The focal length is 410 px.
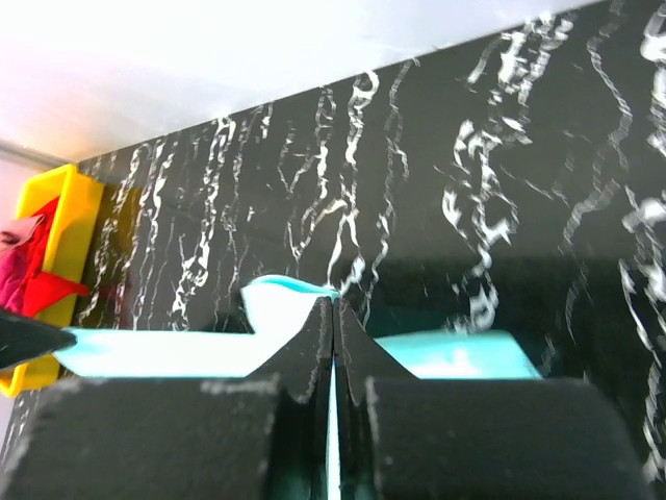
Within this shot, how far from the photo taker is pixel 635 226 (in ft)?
0.724

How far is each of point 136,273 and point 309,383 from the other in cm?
56.3

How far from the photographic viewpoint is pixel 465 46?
0.314m

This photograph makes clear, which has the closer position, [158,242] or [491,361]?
[491,361]

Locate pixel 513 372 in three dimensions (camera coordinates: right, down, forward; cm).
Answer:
(10.4, 7.0, 24.0)

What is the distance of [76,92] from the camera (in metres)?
0.511

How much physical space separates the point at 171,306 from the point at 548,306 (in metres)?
0.413

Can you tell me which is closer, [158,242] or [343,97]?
[343,97]

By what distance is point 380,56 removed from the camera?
35.0 cm

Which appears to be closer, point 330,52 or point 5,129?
point 330,52

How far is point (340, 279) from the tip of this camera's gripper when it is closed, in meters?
0.191

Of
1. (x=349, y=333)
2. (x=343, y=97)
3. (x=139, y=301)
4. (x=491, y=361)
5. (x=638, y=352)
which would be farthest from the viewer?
(x=139, y=301)

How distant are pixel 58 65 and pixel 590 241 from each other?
54.4 cm

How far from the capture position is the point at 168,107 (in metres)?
0.513

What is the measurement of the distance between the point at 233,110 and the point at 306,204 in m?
0.194

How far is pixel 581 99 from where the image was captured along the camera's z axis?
0.829 ft

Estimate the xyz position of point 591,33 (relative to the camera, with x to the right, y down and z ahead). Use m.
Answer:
(0.162, -0.141, 0.257)

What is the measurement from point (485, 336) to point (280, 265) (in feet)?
0.664

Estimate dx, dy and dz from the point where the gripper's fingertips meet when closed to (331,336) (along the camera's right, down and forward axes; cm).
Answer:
(0.0, 0.2, -4.2)

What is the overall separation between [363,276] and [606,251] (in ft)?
0.541

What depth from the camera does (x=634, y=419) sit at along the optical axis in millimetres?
204

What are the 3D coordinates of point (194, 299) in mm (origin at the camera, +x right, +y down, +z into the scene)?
(-163, 51, 465)

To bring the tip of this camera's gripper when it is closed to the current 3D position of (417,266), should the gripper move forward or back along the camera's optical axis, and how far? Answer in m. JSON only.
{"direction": "forward", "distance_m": 0.149}

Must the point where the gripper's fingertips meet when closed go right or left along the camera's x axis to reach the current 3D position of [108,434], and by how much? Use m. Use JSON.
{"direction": "left", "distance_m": 0.016}

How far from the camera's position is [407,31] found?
0.315m

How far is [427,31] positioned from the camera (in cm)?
31.2

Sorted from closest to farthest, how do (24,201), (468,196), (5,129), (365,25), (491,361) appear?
(491,361) → (468,196) → (365,25) → (5,129) → (24,201)
